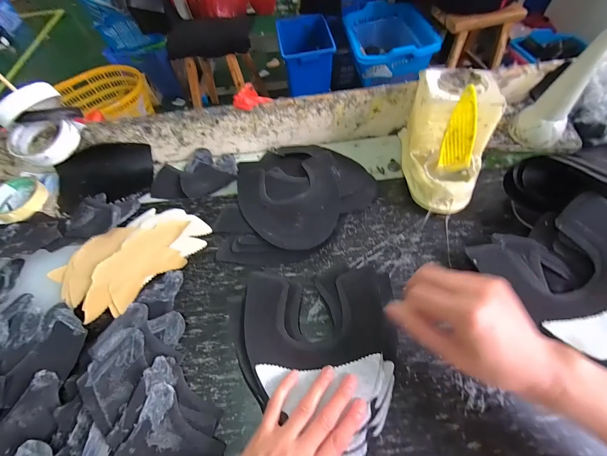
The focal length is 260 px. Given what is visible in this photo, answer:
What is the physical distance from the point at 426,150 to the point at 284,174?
226 mm

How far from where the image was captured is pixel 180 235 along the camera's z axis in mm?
403

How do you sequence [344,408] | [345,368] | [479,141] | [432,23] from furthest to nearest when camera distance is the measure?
[432,23] → [479,141] → [345,368] → [344,408]

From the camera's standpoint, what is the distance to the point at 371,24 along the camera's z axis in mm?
1576

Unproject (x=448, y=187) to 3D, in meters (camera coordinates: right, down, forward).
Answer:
(0.197, -0.055, 0.358)

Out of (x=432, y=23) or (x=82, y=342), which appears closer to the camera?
(x=82, y=342)

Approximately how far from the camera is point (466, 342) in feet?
0.664

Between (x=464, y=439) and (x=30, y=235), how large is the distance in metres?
0.659

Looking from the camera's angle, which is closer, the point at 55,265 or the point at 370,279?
the point at 370,279

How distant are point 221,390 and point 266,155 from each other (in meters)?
0.391

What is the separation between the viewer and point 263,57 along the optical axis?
227.4 cm

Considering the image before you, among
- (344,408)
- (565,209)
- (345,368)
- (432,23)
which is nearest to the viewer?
(344,408)

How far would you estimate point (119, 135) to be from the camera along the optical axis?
0.466 m

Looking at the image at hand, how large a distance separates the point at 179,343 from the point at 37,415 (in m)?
0.160

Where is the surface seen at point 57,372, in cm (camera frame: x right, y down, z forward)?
(-29.6, 17.4, 31.9)

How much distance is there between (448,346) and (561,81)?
16.54 inches

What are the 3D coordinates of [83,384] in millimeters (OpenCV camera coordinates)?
(-245, 174, 294)

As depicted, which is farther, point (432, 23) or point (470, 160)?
point (432, 23)

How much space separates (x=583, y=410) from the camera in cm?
18.8

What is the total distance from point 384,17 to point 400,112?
4.866 feet

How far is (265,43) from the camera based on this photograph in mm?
2185

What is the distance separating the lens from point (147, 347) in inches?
12.85

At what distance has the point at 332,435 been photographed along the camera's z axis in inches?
9.83
